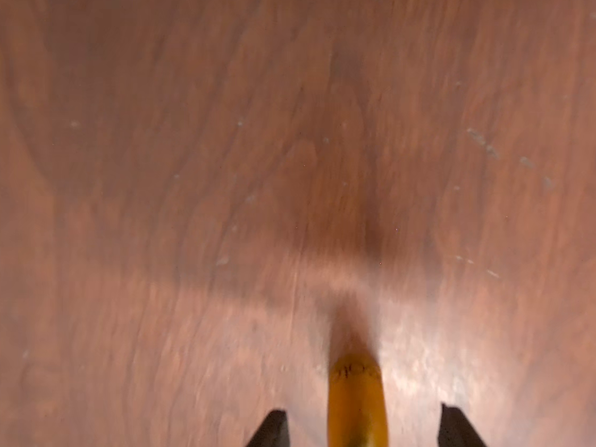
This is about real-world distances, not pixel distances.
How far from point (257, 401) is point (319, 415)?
0.9 inches
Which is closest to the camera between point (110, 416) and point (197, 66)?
Point (197, 66)
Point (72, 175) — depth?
4.9 inches
